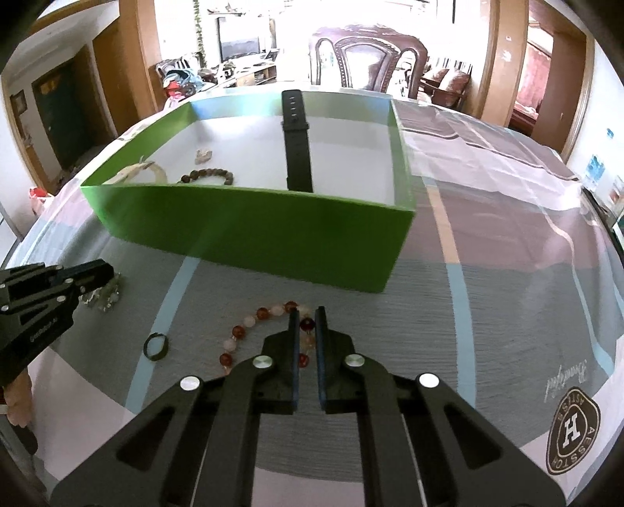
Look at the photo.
Q1. Checking: how far is the black watch strap at [297, 148] from my camera right now? I need it in metres.
A1. roughly 0.173m

Q2. What distance is the point at [183, 185] from the camera at? I need it in metres.
A2. roughly 0.117m

Q3. camera to the point at [312, 257] longer than camera to the point at [489, 159]? Yes or no?
A3. no

Q4. Distance of the point at [287, 448] from the lens? I need it in metres.
A4. roughly 0.099m

Q5. between the point at [483, 386] and the point at [260, 120] which is further from camera
A5. the point at [260, 120]

Q6. Estimate how far the green open box at [254, 230] lies from the black watch strap at [297, 148] in the physical scene. I need it in metres.
A6. roughly 0.081m

